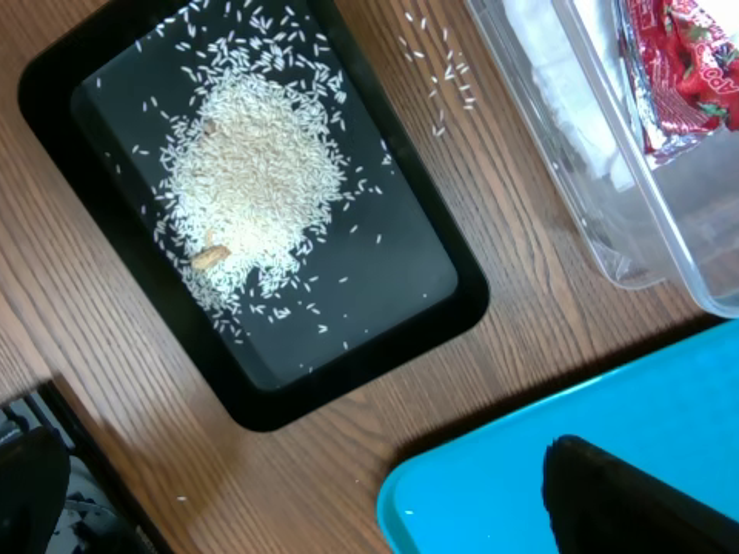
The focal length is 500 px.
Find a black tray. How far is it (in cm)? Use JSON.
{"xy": [431, 308], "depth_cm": 34.8}
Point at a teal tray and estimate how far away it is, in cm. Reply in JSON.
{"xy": [490, 477], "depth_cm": 37.5}
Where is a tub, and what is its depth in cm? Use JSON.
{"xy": [676, 231], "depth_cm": 23.1}
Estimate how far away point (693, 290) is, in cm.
23.3
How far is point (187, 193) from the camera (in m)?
0.34
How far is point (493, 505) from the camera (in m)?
0.38
